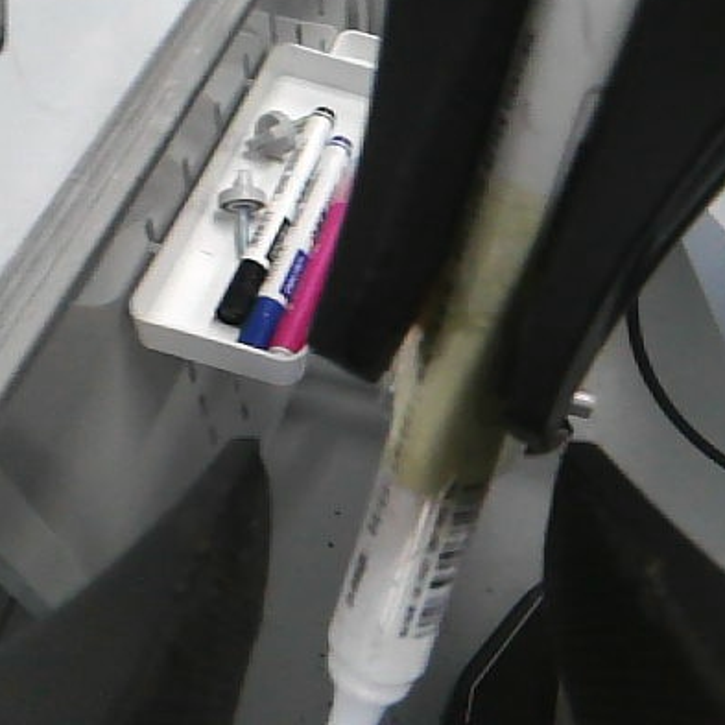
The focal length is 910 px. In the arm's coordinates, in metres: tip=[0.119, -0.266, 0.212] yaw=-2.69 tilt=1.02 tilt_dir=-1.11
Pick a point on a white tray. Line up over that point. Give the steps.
White tray: pixel (181, 286)
Spot straight below the gripper: (407, 504)
Offset right in the image ≈ -0.107 m
Offset up in the image ≈ 0.212 m
Image right, in the arm's axes = (cos(yaw), sin(yaw)) = (cos(-2.69), sin(-2.69)) = (-0.900, -0.436)
Image up, in the arm's axes = (-sin(yaw), cos(yaw)) = (0.436, -0.900)
Move = offset right * image right + offset up * image up = -0.107 * (-0.900, -0.436) + 0.212 * (0.436, -0.900) = (0.189, -0.144) m
Target = tip + move = (0.119, -0.266) + (0.189, -0.144) = (0.308, -0.410) m
Length of the move = sqrt(0.189^2 + (-0.144)^2) = 0.238 m
Already lined up (within 0.02 m)? 0.238 >= 0.02, so no
